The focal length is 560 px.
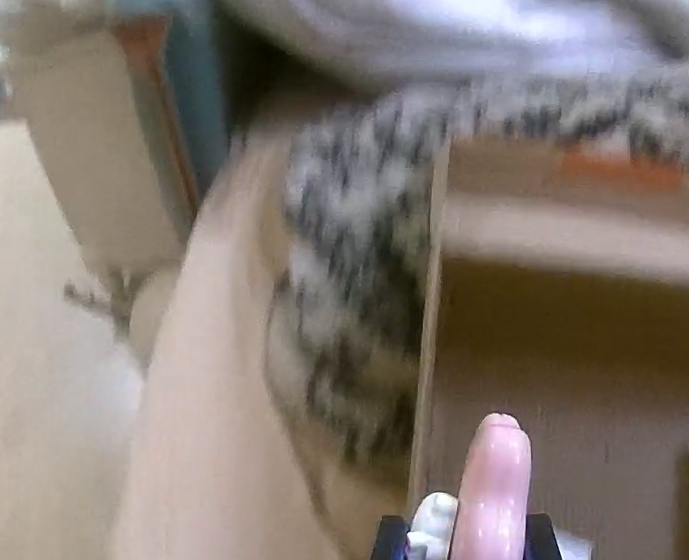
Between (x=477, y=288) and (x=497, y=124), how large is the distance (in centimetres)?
22.2

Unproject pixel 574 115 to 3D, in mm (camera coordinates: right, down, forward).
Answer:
(186, -147, 436)

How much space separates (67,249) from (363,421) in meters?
1.19

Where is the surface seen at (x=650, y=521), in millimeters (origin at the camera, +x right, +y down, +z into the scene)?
(175, 137, 267)

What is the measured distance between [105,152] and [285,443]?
0.65 meters

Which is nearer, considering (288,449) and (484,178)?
(288,449)

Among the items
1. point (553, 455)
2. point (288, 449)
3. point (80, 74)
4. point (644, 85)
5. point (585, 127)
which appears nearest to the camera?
point (553, 455)

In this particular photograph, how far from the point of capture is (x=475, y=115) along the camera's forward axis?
465 millimetres

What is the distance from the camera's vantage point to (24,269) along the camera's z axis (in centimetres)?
124.5

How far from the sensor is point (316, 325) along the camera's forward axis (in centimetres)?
32.7

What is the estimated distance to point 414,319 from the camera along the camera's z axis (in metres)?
0.34

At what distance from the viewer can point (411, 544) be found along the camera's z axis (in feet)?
0.32

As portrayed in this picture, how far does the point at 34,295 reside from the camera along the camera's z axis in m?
1.17

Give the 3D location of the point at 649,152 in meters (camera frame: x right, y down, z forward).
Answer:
(0.248, -0.118, 0.415)

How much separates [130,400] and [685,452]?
0.90 m

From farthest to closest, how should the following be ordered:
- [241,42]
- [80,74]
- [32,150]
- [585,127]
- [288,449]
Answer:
1. [32,150]
2. [80,74]
3. [241,42]
4. [585,127]
5. [288,449]

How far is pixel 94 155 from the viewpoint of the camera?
0.82 m

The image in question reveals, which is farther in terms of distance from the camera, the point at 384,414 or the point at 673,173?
the point at 673,173

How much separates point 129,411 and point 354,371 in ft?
2.44

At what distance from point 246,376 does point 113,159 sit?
1.913 ft

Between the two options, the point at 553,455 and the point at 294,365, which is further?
the point at 294,365

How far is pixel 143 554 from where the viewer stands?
11.76 inches

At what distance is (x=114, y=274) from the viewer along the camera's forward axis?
3.425 feet
